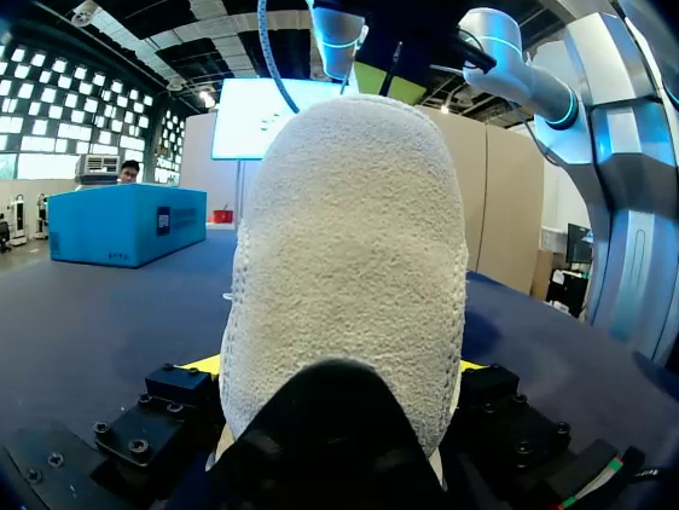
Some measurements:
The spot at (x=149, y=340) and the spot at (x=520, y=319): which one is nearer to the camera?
The spot at (x=149, y=340).

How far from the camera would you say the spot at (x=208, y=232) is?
Approximately 0.821 m.

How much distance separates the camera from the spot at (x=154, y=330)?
Approximately 0.168 m.

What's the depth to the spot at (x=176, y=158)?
Approximately 4.967 m.

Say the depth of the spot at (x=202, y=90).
Approximately 4.435 m.

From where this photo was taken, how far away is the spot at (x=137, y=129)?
Approximately 4.120 m.

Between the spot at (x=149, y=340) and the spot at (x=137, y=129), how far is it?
Approximately 6.862 m.

